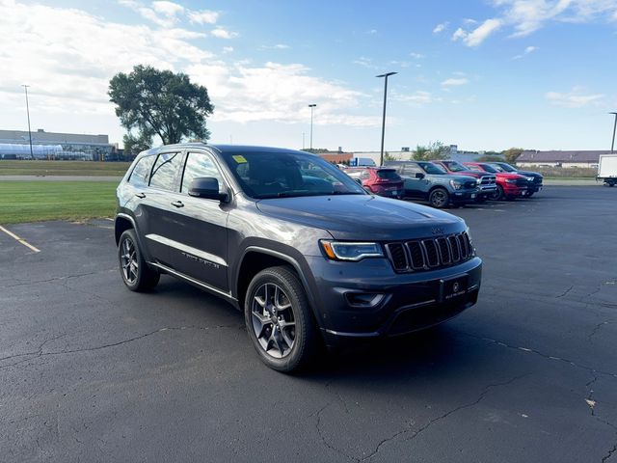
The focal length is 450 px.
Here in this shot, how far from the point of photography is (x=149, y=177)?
550 centimetres

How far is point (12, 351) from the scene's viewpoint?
12.9 feet

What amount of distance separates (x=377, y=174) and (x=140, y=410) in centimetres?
1452

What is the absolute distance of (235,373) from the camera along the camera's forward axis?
3586mm

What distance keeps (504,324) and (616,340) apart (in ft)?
3.23

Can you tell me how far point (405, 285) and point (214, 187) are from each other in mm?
1841

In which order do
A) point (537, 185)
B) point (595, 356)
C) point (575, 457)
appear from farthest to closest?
1. point (537, 185)
2. point (595, 356)
3. point (575, 457)

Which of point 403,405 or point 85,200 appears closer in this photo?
point 403,405

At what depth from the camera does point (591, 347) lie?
414 centimetres

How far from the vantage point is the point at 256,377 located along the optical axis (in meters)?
3.53

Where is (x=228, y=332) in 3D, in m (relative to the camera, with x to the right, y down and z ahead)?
(-0.78, 0.99, 4.45)

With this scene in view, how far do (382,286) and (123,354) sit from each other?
2.37 metres

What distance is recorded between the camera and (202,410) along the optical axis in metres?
3.06

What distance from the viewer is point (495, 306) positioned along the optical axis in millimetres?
5273

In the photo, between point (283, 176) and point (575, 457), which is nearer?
point (575, 457)

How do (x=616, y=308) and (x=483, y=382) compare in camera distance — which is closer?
(x=483, y=382)

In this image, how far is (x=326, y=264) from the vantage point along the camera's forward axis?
3.18 meters

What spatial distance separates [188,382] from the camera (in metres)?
3.44

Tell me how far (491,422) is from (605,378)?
1299 millimetres

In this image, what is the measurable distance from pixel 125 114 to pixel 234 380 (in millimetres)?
62005

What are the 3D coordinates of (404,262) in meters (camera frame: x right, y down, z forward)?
(0.69, 0.23, 3.24)

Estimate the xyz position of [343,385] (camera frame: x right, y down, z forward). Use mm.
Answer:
(266, 1162, 3412)

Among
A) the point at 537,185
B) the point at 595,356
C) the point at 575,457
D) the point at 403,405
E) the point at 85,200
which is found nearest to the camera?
the point at 575,457
